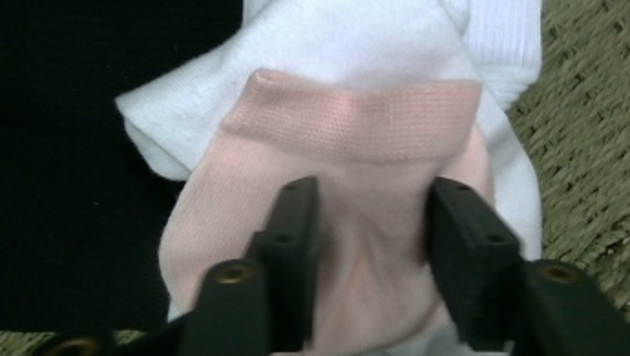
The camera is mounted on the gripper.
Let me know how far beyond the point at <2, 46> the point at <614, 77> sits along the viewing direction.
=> I'd say 0.026 m.
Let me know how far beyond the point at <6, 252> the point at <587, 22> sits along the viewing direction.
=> I'd say 0.029 m.
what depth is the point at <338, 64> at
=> It's 0.106 m away.
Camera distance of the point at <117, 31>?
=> About 0.125 m.
